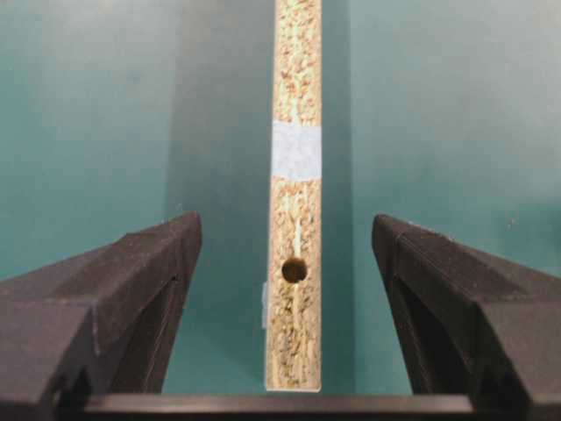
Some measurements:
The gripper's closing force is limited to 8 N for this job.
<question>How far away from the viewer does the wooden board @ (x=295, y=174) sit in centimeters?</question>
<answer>About 17.5 centimetres.</answer>
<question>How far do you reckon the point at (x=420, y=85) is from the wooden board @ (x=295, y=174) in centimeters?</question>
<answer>Just about 9.8 centimetres.</answer>
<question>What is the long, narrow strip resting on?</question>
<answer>It is resting on a green surface.</answer>
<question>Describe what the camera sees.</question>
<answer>A long, narrow strip of speckled tan board runs up the middle of the view on a green surface. It has a dark round hole near its lower end and a pale band across it further up. Two dark gripper fingers reach in from the lower left and lower right.</answer>
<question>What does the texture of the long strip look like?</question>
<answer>Speckled tan, like particle board</answer>
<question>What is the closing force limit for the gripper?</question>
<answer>8 N</answer>
